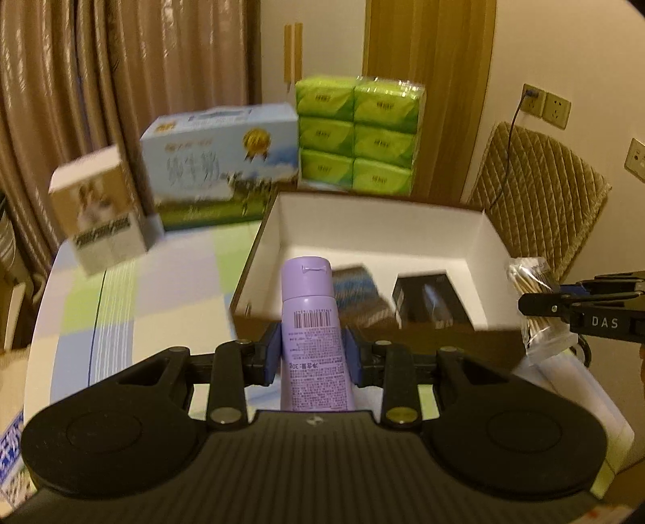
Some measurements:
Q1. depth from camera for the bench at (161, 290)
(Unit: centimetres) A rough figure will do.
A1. 43 cm

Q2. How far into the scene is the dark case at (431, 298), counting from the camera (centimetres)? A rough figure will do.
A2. 37 cm

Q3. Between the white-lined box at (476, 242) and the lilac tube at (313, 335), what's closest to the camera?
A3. the lilac tube

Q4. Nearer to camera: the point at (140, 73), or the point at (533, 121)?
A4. the point at (533, 121)

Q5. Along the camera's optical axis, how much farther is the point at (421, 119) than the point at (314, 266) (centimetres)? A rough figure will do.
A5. 39 cm

